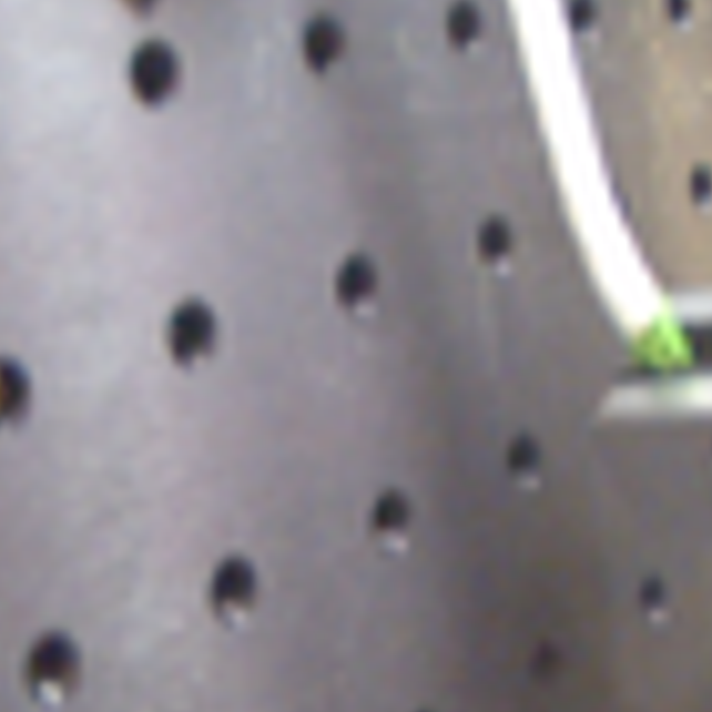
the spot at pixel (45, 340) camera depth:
122 mm.
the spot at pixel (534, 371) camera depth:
163 mm.
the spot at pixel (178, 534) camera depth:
131 mm.
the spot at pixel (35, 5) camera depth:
121 mm.
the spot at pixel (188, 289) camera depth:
132 mm.
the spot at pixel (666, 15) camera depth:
189 mm.
